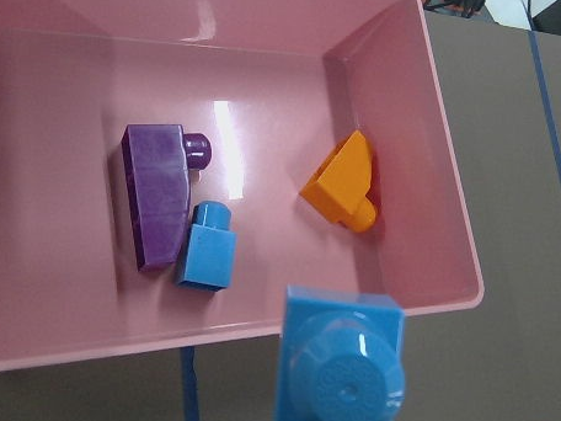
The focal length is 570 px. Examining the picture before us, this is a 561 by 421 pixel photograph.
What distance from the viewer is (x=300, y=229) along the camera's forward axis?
0.45 metres

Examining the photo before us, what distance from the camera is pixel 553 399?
19.79 inches

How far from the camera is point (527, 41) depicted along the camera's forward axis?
619mm

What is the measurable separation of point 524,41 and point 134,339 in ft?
1.67

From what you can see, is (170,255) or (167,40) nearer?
(170,255)

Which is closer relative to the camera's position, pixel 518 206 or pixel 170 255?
pixel 170 255

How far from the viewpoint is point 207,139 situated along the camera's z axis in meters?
0.41

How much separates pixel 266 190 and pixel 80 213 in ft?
0.45

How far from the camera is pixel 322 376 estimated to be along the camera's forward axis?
0.14 meters

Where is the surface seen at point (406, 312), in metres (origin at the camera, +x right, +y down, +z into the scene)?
(0.077, 0.062, 0.351)

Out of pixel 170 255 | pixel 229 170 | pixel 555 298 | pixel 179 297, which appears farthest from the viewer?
pixel 555 298

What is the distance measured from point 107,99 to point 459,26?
1.211 feet

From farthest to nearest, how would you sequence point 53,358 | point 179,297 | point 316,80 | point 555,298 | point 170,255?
point 555,298 → point 316,80 → point 179,297 → point 170,255 → point 53,358

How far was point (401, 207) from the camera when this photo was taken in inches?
17.41

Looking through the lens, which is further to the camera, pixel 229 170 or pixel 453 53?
pixel 453 53

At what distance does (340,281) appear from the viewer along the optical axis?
44.8cm

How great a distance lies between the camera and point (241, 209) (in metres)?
0.43

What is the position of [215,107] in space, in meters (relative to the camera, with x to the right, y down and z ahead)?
(-0.051, -0.080, 0.446)

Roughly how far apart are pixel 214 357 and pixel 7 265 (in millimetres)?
147

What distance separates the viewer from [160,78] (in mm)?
435

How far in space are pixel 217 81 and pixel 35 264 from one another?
19.3cm

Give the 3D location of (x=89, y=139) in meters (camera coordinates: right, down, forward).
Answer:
(-0.134, -0.050, 0.402)

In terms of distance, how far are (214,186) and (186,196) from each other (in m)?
0.05
